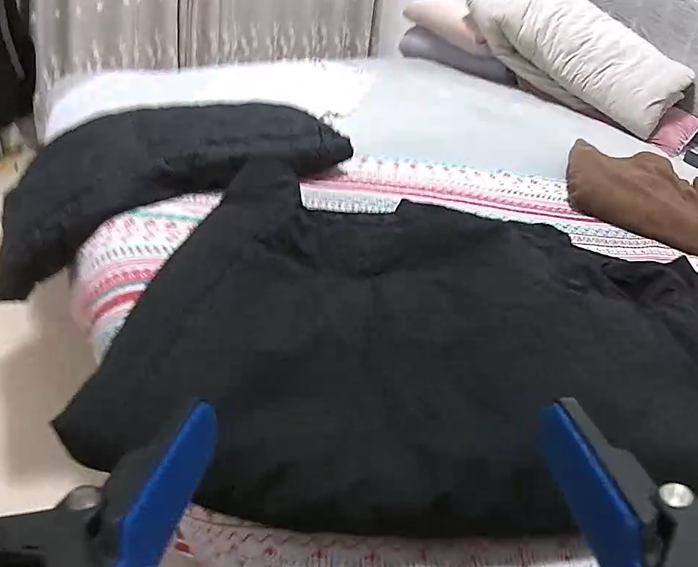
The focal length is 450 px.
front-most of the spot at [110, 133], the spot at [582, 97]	The spot at [110, 133]
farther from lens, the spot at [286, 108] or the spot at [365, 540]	The spot at [286, 108]
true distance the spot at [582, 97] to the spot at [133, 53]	80.0 in
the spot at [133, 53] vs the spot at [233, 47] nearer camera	The spot at [133, 53]
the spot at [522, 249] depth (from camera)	14.4 in
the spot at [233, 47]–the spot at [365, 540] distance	99.7 in
